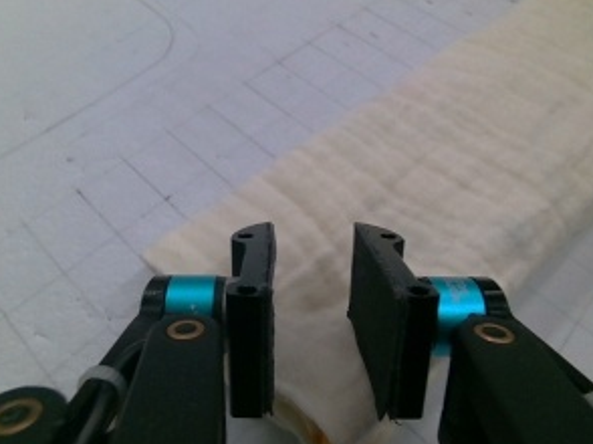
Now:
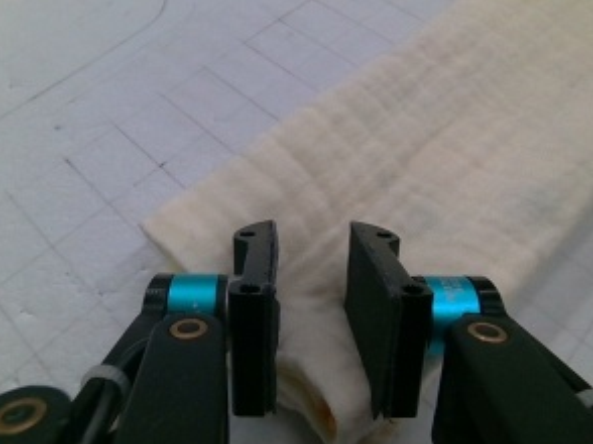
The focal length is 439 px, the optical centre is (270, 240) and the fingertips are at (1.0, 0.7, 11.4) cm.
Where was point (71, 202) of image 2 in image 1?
[82, 231]
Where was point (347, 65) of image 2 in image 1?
[339, 107]
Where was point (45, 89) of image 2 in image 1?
[58, 122]
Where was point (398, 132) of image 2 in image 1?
[382, 162]
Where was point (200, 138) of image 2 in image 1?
[203, 173]
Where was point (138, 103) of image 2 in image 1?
[145, 139]
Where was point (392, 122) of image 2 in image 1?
[375, 155]
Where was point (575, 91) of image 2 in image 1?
[556, 116]
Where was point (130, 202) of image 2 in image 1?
[137, 233]
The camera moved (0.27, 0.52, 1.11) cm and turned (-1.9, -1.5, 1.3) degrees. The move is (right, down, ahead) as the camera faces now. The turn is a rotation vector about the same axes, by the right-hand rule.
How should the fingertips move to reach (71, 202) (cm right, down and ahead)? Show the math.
In image 1: (82, 231)
Lens distortion: small
Without the rotation = (82, 231) rotated by (1.9, 1.5, -1.3) degrees = (95, 221)
Shift in x = 95 - 71 = 24 px
Pixels from centre = 95 - 270 = -175 px
Depth = (focal length * move right - pixels from centre * move ahead) / shift = (439 * 0.27 - (-175) * 1.11) / 24 = (118.53 - (-194.25)) / 24 = 312.78 / 24 = 13.0 cm
Right of the camera = (x - centre x) * depth / focal length = (71 - 270) * 13.0 / 439 = -5.9 cm
Down from the camera = (y - centre y) * depth / focal length = (202 - 240) * 13.0 / 439 = -1.1 cm
From the fingertips = (right, down, depth) - fingertips = (-5.9, -1.1, 13.0) - (1.0, 0.7, 11.4) = (-6.9, -1.8, 1.6) cm
Between the fingers? no
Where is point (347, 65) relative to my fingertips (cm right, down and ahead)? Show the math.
In image 1: (339, 107)
Lens distortion: small
Without the rotation = (339, 107) rotated by (1.9, 1.5, -1.3) degrees = (348, 89)
Shift in y = 89 - 65 = 24 px
Pixels from centre = 89 - 240 = -151 px
Depth = (focal length * move down - pixels from centre * move ahead) / shift = (439 * 0.52 - (-151) * 1.11) / 24 = (228.28 - (-167.61)) / 24 = 395.89 / 24 = 16.5 cm
Right of the camera = (x - centre x) * depth / focal length = (347 - 270) * 16.5 / 439 = 2.9 cm
Down from the camera = (y - centre y) * depth / focal length = (65 - 240) * 16.5 / 439 = -6.6 cm
From the fingertips = (right, down, depth) - fingertips = (2.9, -6.6, 16.5) - (1.0, 0.7, 11.4) = (1.9, -7.3, 5.1) cm
Between the fingers? no
